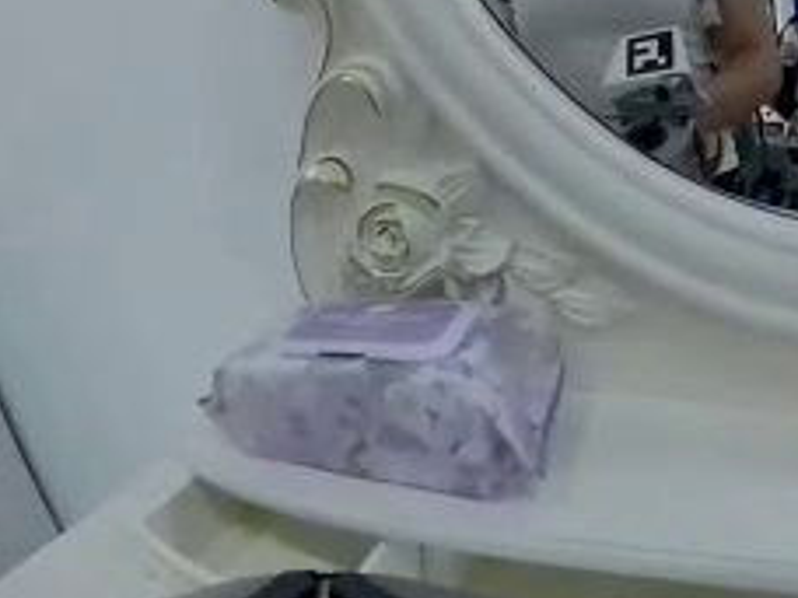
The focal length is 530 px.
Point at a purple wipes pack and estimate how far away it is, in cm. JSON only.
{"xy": [386, 396], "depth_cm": 22.4}
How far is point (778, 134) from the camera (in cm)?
19.8
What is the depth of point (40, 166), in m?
0.573
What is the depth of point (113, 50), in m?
0.436
